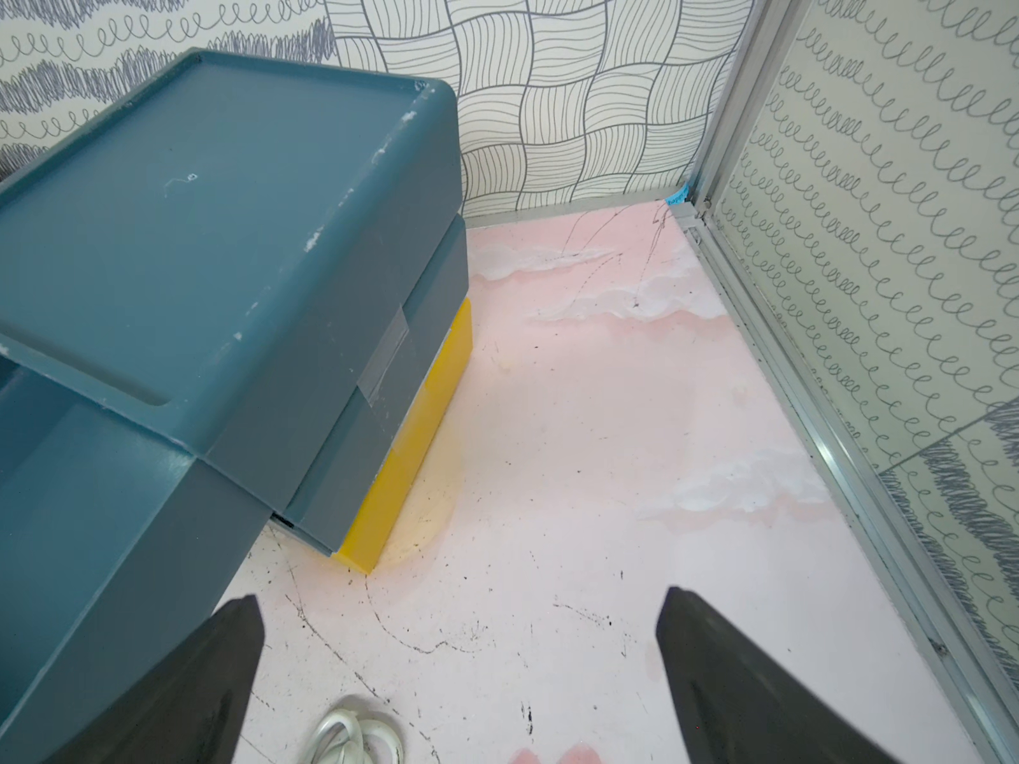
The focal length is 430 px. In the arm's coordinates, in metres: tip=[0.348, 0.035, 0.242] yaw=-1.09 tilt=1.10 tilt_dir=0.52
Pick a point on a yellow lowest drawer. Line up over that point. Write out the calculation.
Yellow lowest drawer: at (431, 396)
Going straight down, the gripper lands at: (483, 678)
Error right in the picture ~ -0.033 m
Error up in the picture ~ 0.162 m
Picture right, in the arm's axes = (cos(yaw), sin(yaw)) = (cos(-1.09), sin(-1.09)) = (0.462, -0.887)
Picture up, in the arm's axes = (-sin(yaw), cos(yaw)) = (0.887, 0.462)
Move = error right * picture right + error up * picture up = -0.033 * (0.462, -0.887) + 0.162 * (0.887, 0.462) = (0.128, 0.104) m
Goal = tip + move = (0.348, 0.035) + (0.128, 0.104) = (0.476, 0.139) m
Length of the move = sqrt(0.128**2 + 0.104**2) = 0.165 m
Lined up before the move (within 0.02 m)? 0.165 >= 0.02, so no
